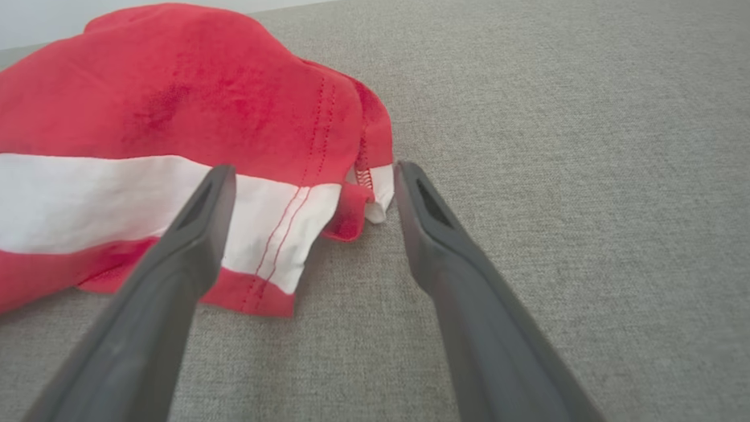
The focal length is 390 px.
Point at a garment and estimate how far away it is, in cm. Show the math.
Position in the image: (134, 118)
Edges: (80, 34), (107, 291)
Size in the image = sqrt((107 - 80)**2 + (291 - 34)**2) = 258 px
Real size ~ 11.2 cm
Distance = focal length * real size / size in the image = 390 * 11.2 / 258 = 16.9 cm
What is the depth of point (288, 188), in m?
0.15
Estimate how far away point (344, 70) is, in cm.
27.5
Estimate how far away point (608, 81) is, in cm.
23.2
